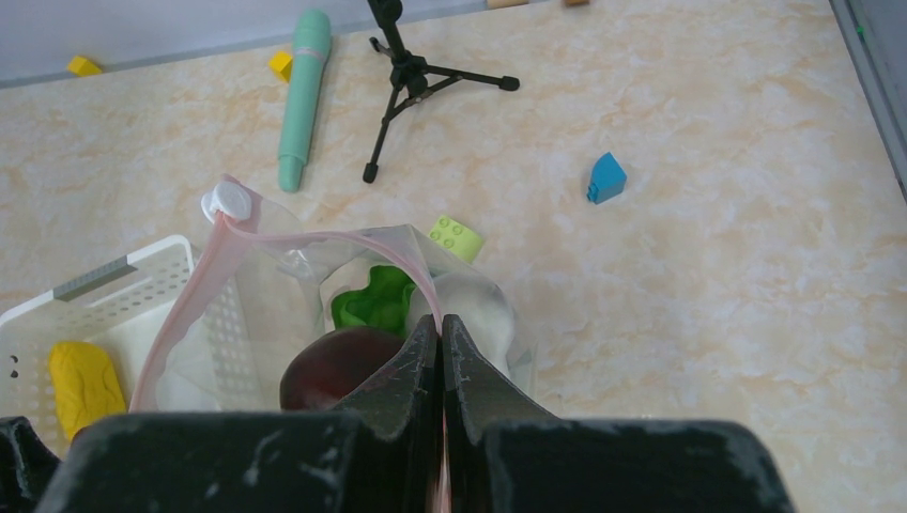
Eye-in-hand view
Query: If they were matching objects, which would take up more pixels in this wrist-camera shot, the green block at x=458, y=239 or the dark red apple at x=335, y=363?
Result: the dark red apple
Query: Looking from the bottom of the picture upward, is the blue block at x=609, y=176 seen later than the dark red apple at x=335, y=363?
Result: yes
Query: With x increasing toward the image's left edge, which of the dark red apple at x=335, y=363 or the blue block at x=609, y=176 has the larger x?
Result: the dark red apple
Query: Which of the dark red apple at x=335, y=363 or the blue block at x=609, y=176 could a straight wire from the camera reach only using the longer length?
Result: the blue block
